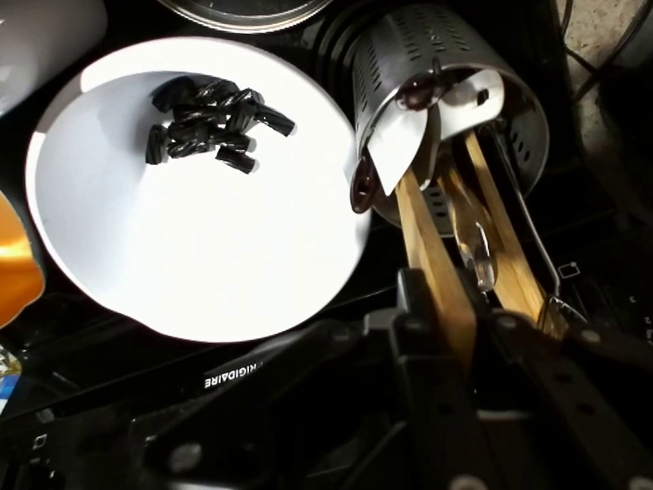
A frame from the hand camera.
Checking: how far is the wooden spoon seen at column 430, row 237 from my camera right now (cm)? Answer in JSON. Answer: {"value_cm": 17.5}
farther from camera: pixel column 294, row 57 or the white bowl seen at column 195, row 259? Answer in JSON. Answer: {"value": "white bowl seen at column 195, row 259"}
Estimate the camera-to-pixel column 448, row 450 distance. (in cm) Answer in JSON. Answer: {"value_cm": 7.6}
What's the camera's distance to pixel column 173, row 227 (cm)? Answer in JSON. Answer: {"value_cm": 53.9}
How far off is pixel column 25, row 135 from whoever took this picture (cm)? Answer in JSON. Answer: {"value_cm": 40.7}
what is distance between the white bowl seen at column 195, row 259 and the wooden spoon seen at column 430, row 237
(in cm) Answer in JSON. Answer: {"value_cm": 40.0}
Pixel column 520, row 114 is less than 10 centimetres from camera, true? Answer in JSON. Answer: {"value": false}
